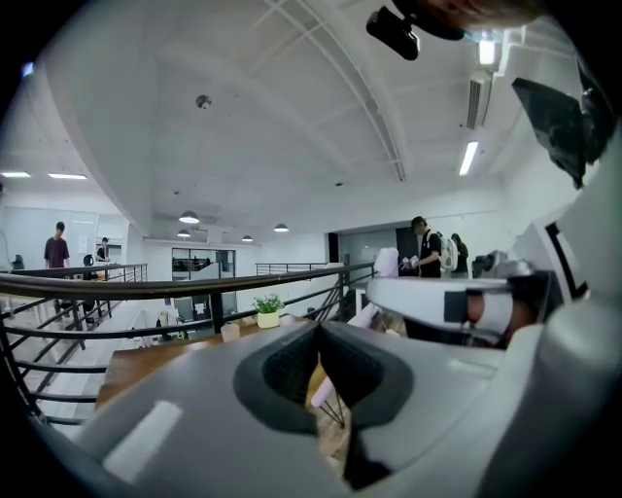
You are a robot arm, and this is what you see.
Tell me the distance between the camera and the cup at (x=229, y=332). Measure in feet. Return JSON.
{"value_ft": 1.8}

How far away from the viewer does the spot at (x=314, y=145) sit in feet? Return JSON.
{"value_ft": 9.1}

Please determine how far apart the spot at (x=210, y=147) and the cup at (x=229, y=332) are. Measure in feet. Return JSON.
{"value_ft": 11.7}

